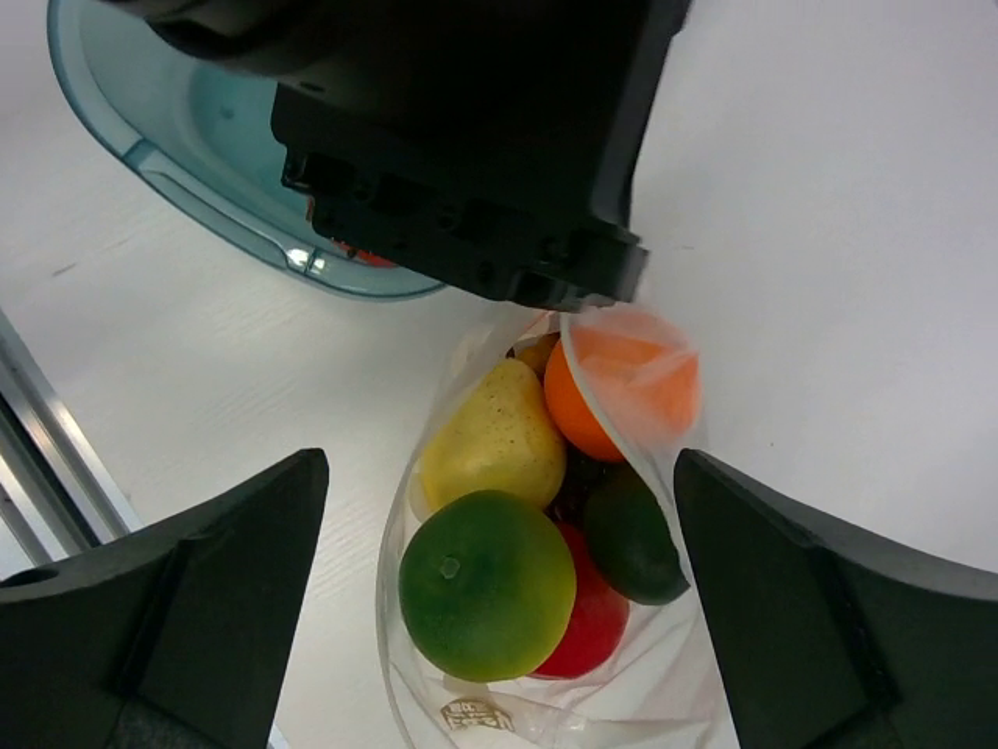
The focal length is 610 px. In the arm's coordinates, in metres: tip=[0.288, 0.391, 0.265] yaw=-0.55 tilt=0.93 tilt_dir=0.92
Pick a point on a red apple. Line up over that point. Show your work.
Red apple: at (601, 612)
Where the gripper would land: (462, 440)
Offset right in the image ≈ 0.061 m
Offset up in the image ≈ -0.078 m
Image right, in the arm's axes = (cos(yaw), sin(yaw)) = (cos(-0.55), sin(-0.55)) = (0.853, -0.523)
Image up, in the arm's axes = (-sin(yaw), cos(yaw)) = (0.523, 0.853)
Move = offset right × image right + offset up × image up = 0.061 × (0.853, -0.523) + (-0.078) × (0.523, 0.853) = (0.011, -0.098) m
Goal = tip + move = (0.288, 0.391) + (0.011, -0.098) = (0.299, 0.293) m
Distance to move = √(0.011² + (-0.098)²) = 0.099 m
Lined up before moving (within 0.02 m)? 0.099 ≥ 0.02, so no
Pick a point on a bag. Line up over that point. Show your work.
Bag: at (657, 695)
Where the gripper would land: (462, 440)
Offset right in the image ≈ 0.133 m
Offset up in the image ≈ -0.172 m
Image right, in the arm's axes = (cos(yaw), sin(yaw)) = (cos(-0.55), sin(-0.55)) = (0.853, -0.523)
Image up, in the arm's axes = (-sin(yaw), cos(yaw)) = (0.523, 0.853)
Move = offset right × image right + offset up × image up = 0.133 × (0.853, -0.523) + (-0.172) × (0.523, 0.853) = (0.023, -0.216) m
Goal = tip + move = (0.288, 0.391) + (0.023, -0.216) = (0.311, 0.175) m
Distance to move = √(0.023² + (-0.216)²) = 0.217 m
Lined up before moving (within 0.02 m)? 0.217 ≥ 0.02, so no
